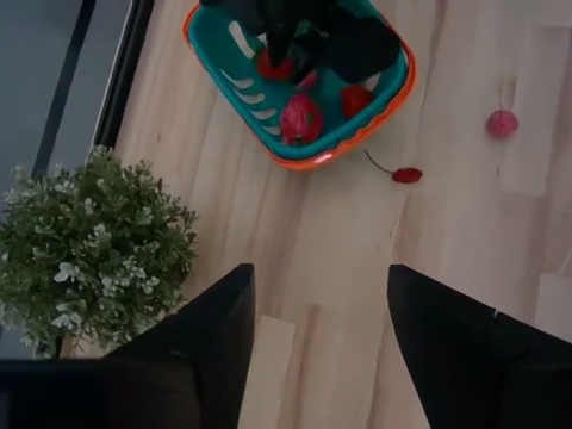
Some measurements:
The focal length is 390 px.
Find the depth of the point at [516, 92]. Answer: It's about 41.7cm away.
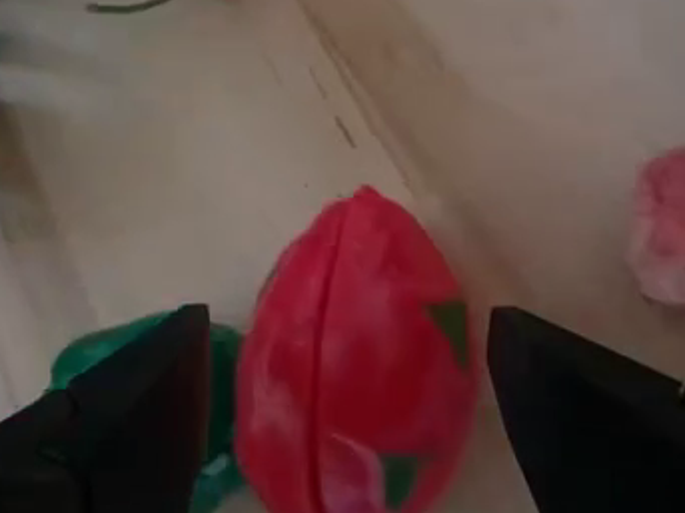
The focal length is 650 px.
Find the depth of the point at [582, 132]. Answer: It's about 13.8cm away.
